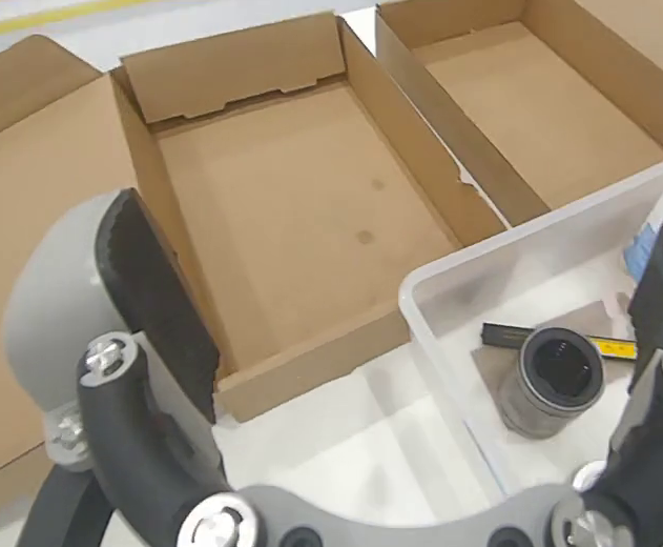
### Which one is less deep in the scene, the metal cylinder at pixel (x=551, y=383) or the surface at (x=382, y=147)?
the metal cylinder at pixel (x=551, y=383)

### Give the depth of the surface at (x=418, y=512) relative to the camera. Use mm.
322 millimeters

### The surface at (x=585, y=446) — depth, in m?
0.33 meters

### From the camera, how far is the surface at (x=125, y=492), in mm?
80 millimeters

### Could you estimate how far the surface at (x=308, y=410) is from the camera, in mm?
357 millimeters

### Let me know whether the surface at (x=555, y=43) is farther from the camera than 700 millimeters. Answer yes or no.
no

